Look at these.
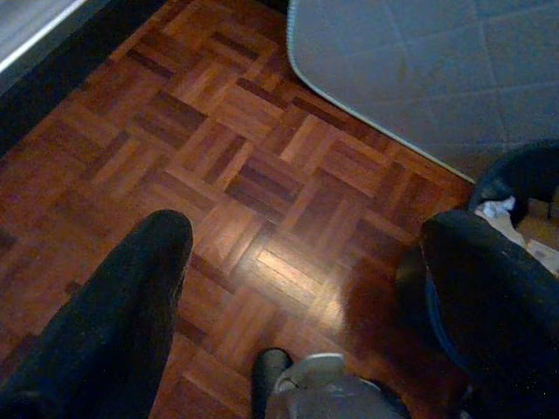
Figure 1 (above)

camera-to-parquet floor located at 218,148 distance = 698 mm.
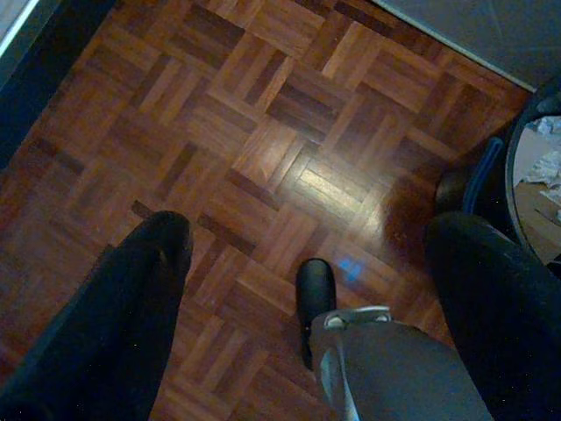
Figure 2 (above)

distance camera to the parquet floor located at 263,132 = 672 mm.
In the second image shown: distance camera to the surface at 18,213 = 684 mm.
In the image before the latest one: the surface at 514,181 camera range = 482 mm.
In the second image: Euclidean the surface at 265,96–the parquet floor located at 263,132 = 70 mm.
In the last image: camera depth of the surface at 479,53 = 641 mm.
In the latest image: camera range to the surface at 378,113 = 663 mm.
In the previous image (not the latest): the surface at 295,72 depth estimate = 765 mm.
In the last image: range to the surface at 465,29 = 613 mm.
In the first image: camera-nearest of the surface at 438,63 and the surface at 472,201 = The surface at 472,201.
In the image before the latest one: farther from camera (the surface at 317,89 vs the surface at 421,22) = The surface at 317,89.
